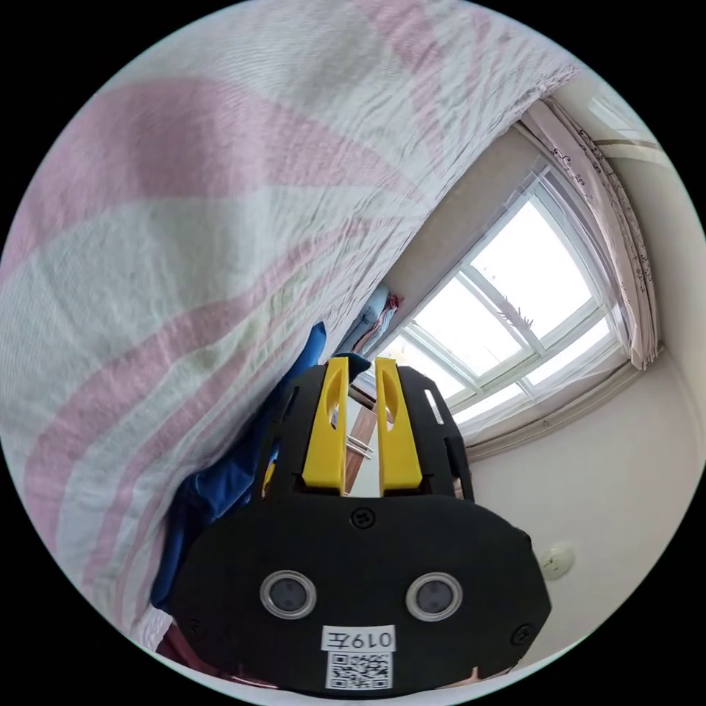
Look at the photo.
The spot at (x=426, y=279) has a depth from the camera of 154 cm.
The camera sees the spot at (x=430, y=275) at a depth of 150 cm.
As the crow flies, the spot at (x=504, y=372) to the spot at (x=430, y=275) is 131 cm.
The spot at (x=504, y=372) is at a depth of 185 cm.
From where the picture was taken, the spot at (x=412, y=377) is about 10 cm away.
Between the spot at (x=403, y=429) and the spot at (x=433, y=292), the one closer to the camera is the spot at (x=403, y=429).
